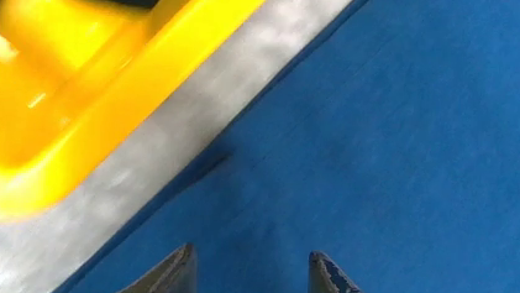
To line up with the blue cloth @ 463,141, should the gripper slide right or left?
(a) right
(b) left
(a)
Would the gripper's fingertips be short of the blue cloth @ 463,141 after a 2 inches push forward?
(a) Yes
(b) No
(a)
